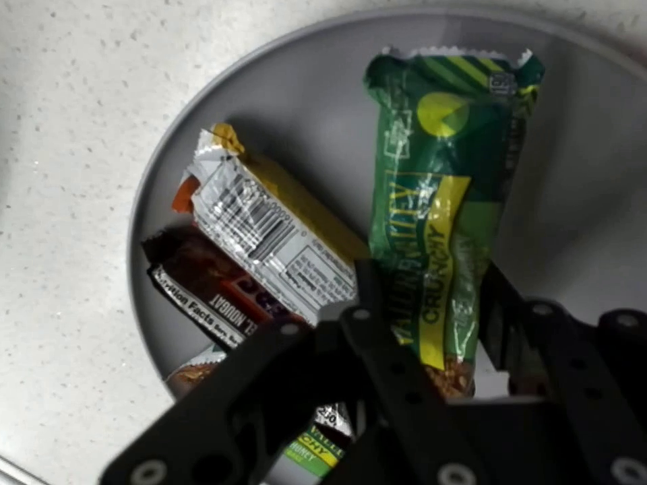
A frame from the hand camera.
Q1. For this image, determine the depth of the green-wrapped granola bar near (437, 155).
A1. 0.135 m

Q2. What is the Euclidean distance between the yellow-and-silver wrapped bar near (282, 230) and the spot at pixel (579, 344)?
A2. 0.113 m

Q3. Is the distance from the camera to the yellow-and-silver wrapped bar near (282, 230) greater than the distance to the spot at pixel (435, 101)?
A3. yes

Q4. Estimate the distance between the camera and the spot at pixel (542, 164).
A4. 0.180 m

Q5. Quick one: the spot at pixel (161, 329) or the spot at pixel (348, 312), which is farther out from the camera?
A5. the spot at pixel (161, 329)

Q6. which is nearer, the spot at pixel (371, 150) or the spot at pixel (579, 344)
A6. the spot at pixel (579, 344)

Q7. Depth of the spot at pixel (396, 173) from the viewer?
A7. 0.142 m

